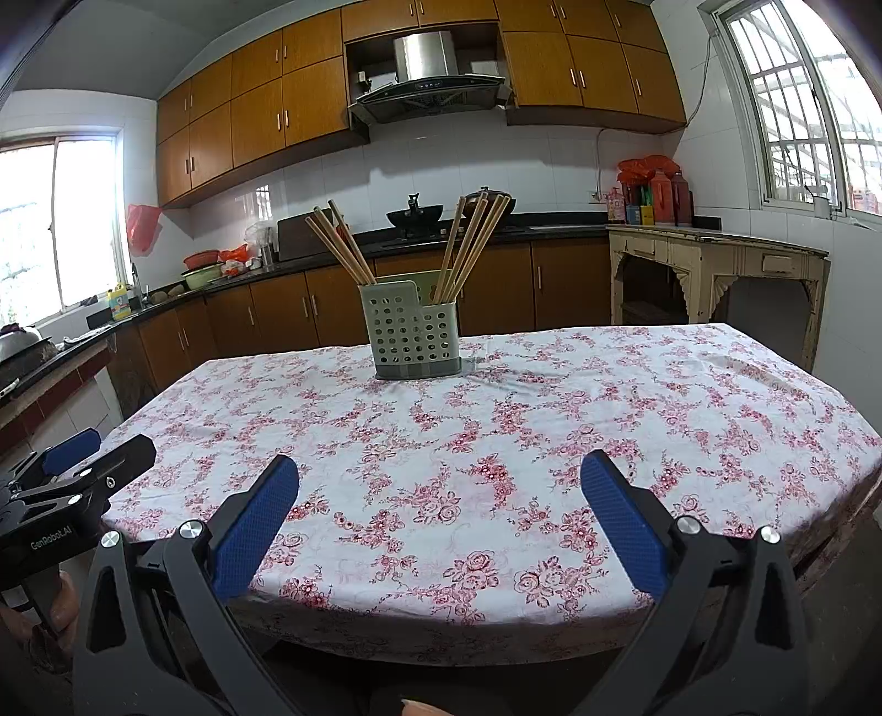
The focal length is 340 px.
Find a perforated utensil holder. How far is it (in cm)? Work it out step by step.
Location: (414, 339)
Opposite edges: (368, 331), (456, 321)
Span in pixels = sqrt((456 - 368)^2 + (331 - 321)^2) = 89 px
Actual span ≈ 12.6 cm
Distance from the camera = focal length * actual span / span in pixels = 340 * 12.6 / 89 = 48.1 cm
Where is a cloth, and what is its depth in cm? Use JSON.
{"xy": [442, 533], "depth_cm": 23.3}
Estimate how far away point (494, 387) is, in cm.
44.2
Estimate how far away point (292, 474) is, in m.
0.106
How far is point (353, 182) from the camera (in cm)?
195.9
